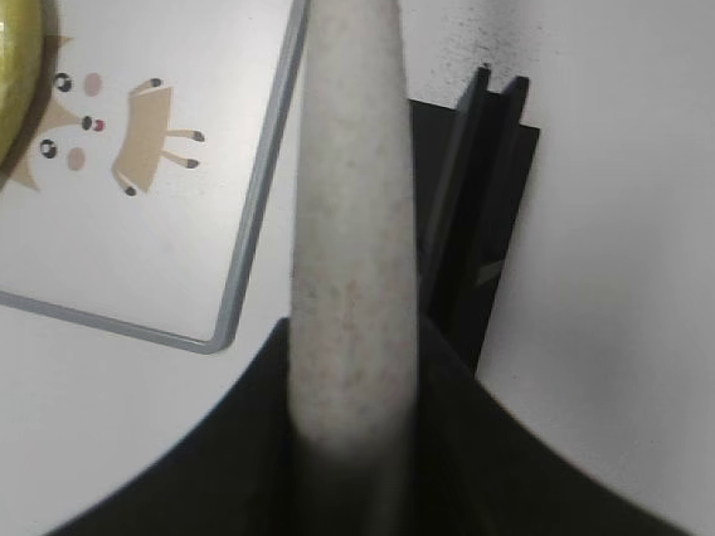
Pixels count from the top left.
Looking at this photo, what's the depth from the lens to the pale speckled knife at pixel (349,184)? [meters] 0.078 meters or so.
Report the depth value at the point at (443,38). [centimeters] I'd estimate 33.4 centimeters.
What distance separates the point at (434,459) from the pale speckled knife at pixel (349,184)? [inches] roughly 1.4 inches
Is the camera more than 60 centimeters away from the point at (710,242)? no
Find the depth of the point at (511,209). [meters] 0.340 meters or so.
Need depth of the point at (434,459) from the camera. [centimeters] Roughly 8.0 centimeters.
